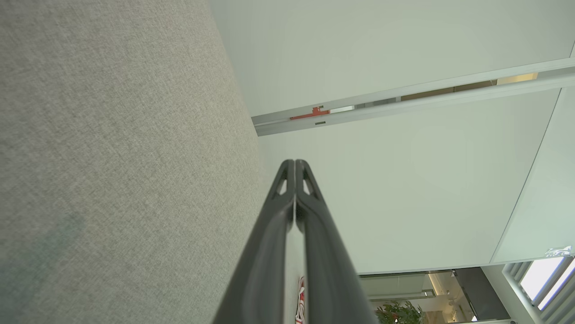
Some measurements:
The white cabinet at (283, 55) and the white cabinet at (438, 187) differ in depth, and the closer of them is the white cabinet at (283, 55).
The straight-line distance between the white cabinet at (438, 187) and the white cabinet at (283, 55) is 783 mm.
